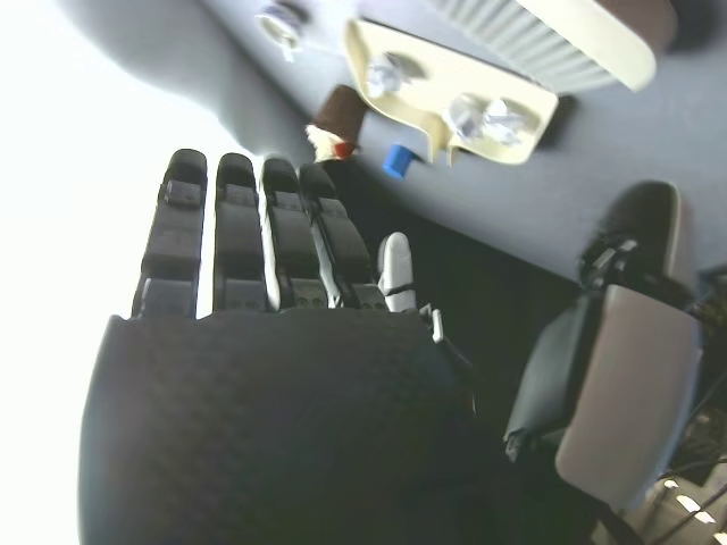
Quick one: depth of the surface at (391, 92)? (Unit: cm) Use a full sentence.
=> The z-distance from the camera to the surface at (391, 92) is 37.0 centimeters.
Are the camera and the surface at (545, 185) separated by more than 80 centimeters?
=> No.
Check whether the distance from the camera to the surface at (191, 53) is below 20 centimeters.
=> No.
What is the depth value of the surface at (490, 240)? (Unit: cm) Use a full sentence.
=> The surface at (490, 240) sits 75.1 centimeters from the camera.
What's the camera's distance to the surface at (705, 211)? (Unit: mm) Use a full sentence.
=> The distance between the lens and the surface at (705, 211) is 291 millimeters.
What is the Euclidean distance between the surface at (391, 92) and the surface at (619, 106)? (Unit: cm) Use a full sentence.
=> The surface at (391, 92) and the surface at (619, 106) are 21.5 centimeters apart.
